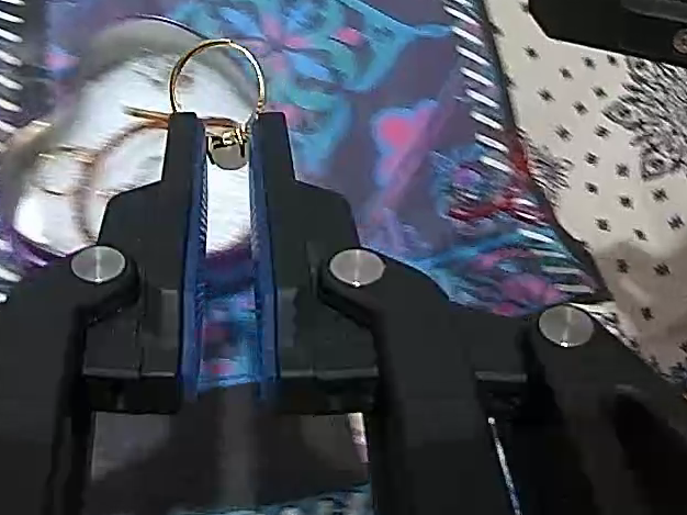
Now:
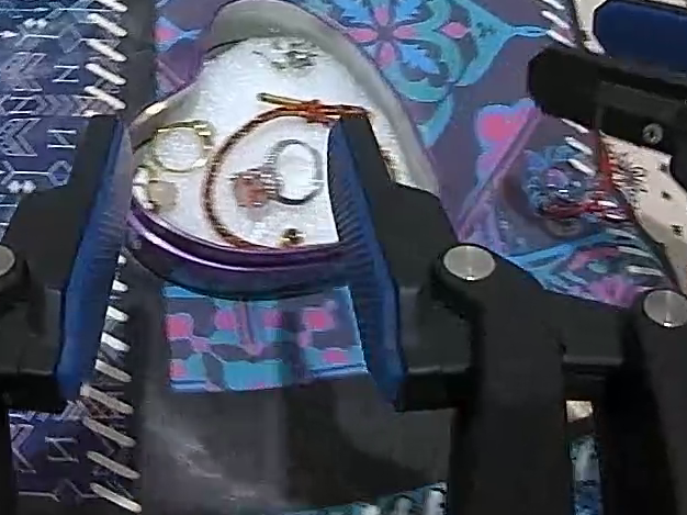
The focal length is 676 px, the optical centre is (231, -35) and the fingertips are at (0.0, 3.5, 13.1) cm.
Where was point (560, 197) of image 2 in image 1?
[469, 198]
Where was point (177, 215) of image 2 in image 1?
[54, 235]
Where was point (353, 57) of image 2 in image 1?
[236, 71]
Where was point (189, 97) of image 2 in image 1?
[70, 120]
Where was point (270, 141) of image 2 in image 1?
[139, 158]
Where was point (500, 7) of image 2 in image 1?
[400, 8]
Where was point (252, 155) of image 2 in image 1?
[126, 173]
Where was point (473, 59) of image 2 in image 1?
[369, 64]
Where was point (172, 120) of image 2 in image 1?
[52, 144]
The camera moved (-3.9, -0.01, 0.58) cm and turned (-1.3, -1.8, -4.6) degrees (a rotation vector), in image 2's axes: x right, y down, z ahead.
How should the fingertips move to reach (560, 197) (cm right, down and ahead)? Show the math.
Same point in image 1: (469, 198)
Lens distortion: too large to triangulate
Depth by eye ≈ 24.4 cm
Right of the camera ≈ 13.6 cm
Down from the camera ≈ 9.6 cm
Offset = (right, down, depth) − fingertips = (13.6, 9.6, 24.4) − (0.0, 3.5, 13.1) = (13.6, 6.1, 11.3) cm
If I closed now, would that point be between the fingertips? no
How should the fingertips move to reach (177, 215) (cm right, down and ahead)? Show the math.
Same point in image 1: (54, 235)
Lens distortion: too large to triangulate
Depth by eye ≈ 19.1 cm
Right of the camera ≈ -1.6 cm
Down from the camera ≈ 7.4 cm
Offset = (right, down, depth) − fingertips = (-1.6, 7.4, 19.1) − (0.0, 3.5, 13.1) = (-1.6, 3.9, 6.0) cm
If I closed now, would that point be between the fingertips? no
